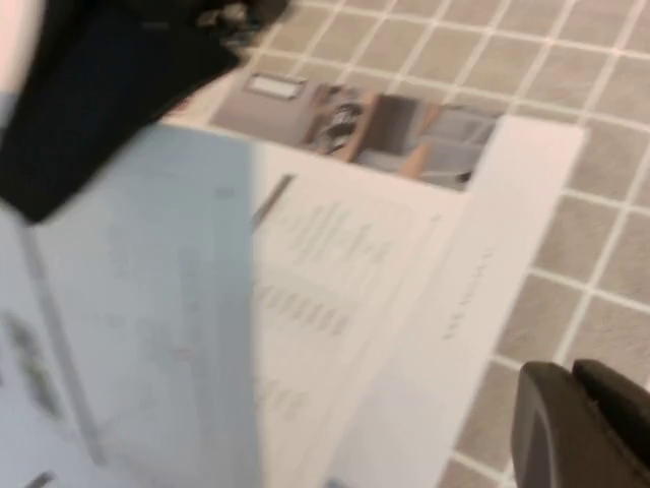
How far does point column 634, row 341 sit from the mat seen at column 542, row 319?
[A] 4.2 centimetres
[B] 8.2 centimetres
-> [A] 4.2 centimetres
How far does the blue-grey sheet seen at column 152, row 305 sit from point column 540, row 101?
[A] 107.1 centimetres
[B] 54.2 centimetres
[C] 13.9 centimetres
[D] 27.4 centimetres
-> [D] 27.4 centimetres
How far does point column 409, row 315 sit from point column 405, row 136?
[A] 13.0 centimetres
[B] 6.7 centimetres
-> [A] 13.0 centimetres
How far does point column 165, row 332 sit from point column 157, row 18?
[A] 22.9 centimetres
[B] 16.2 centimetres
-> [A] 22.9 centimetres
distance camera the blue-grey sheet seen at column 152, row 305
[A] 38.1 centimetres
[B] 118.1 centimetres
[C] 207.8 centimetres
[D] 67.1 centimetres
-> [A] 38.1 centimetres
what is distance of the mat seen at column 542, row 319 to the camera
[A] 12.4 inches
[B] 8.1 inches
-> [A] 12.4 inches
